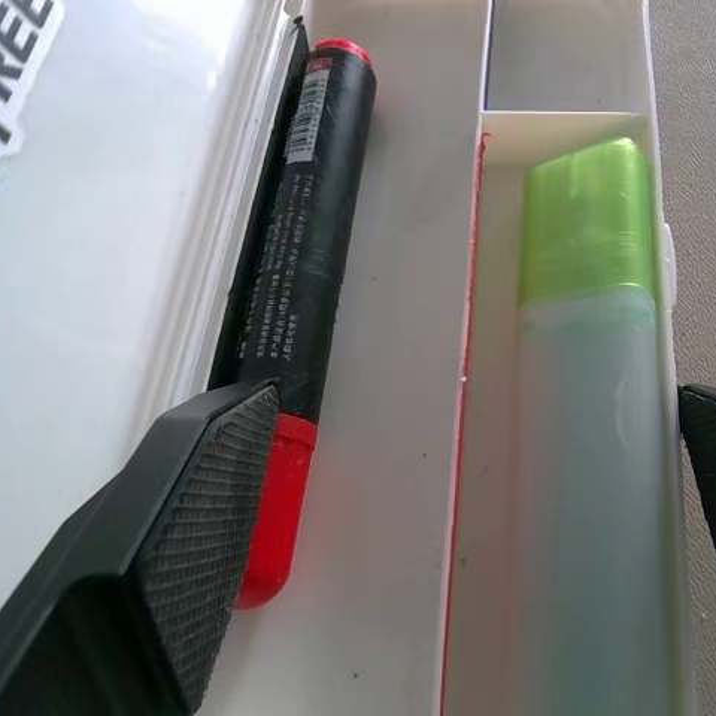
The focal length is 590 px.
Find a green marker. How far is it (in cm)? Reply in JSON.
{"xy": [591, 630], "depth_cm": 9.3}
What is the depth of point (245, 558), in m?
0.082
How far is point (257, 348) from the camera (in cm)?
10.5
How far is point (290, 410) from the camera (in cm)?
10.3
